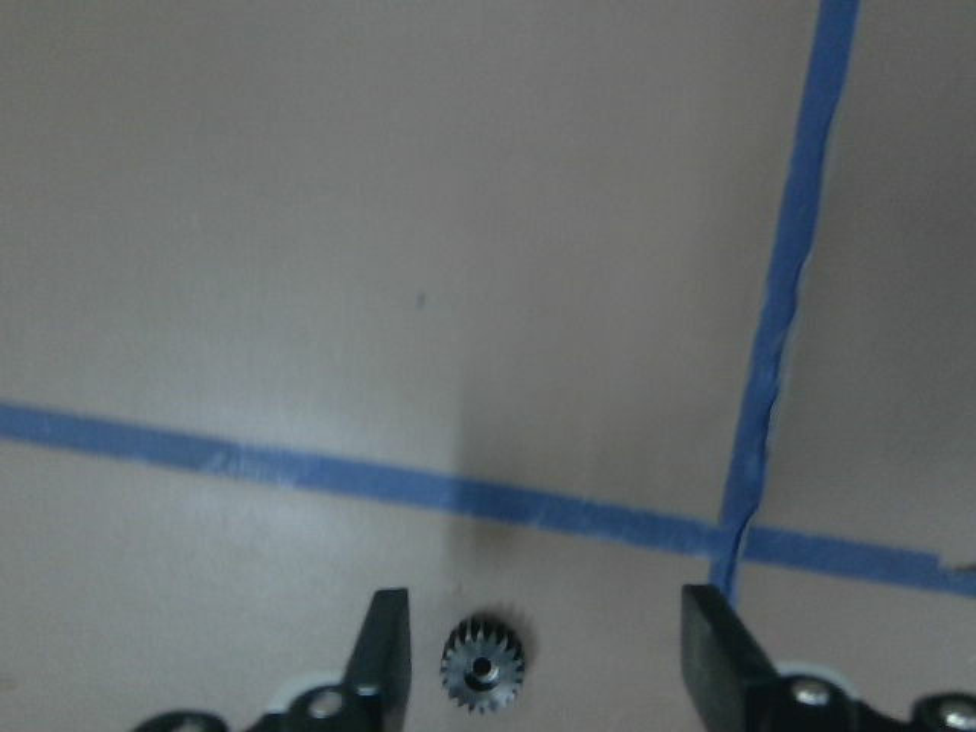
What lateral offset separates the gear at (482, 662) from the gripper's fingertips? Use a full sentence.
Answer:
In the left-right direction, the gear at (482, 662) is displaced from the claw by 0.6in to the left.
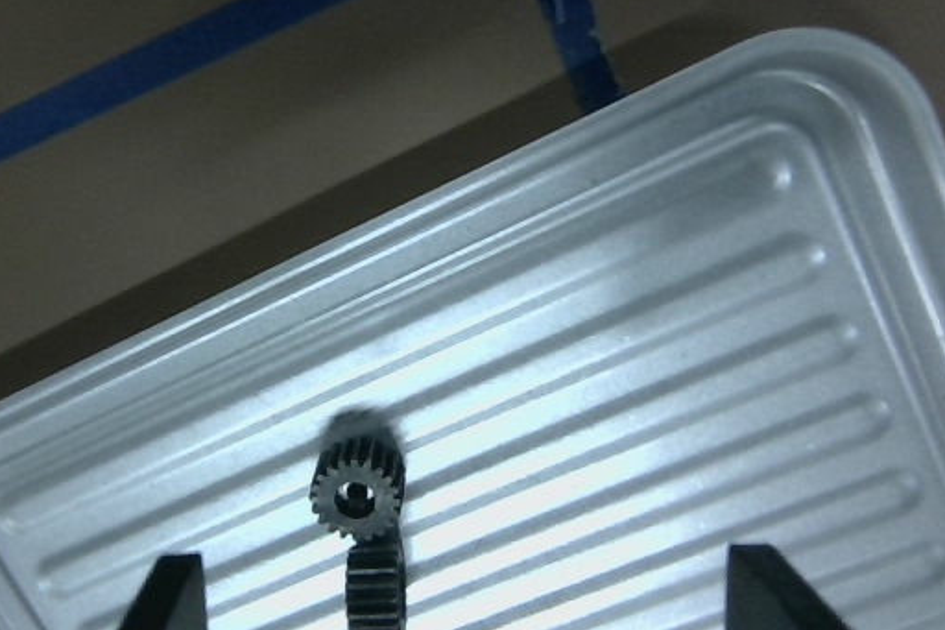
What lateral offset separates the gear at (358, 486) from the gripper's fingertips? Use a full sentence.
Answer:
In the left-right direction, the gear at (358, 486) is displaced from the claw by 0.8in to the left.
